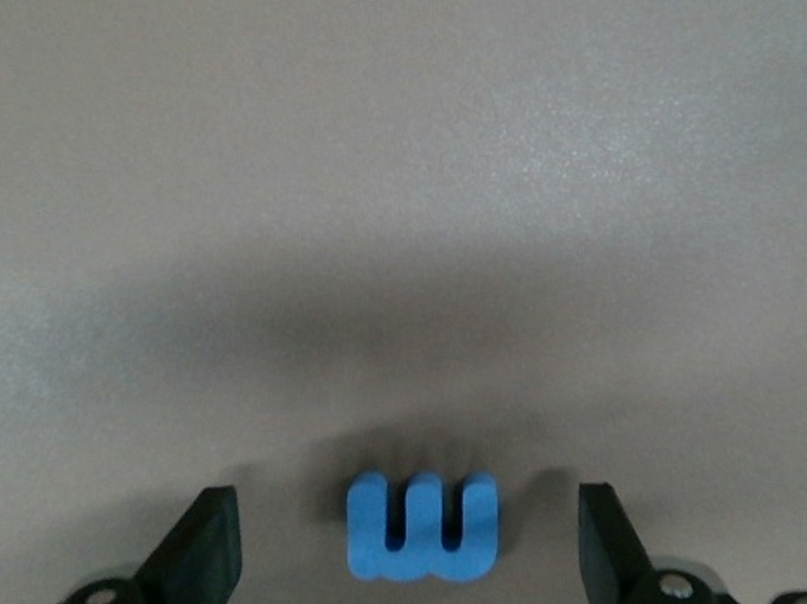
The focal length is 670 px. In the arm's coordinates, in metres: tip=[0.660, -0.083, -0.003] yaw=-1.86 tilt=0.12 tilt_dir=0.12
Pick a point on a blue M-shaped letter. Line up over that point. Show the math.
Blue M-shaped letter: at (427, 549)
Where the gripper would land: (409, 503)
Gap right in the picture ~ 0.005 m
Gap up in the picture ~ -0.010 m
Picture right, in the arm's axes = (cos(yaw), sin(yaw)) = (cos(-1.86), sin(-1.86)) = (-0.285, -0.958)
Picture up, in the arm's axes = (-sin(yaw), cos(yaw)) = (0.958, -0.285)
Move = gap right * picture right + gap up * picture up = 0.005 * (-0.285, -0.958) + (-0.010) * (0.958, -0.285) = (-0.011, -0.002) m
Goal = tip + move = (0.660, -0.083) + (-0.011, -0.002) = (0.649, -0.085) m
Length of the move = sqrt((-0.011)**2 + (-0.002)**2) = 0.011 m
Lined up already (within 0.02 m)? 0.011 < 0.02, so yes
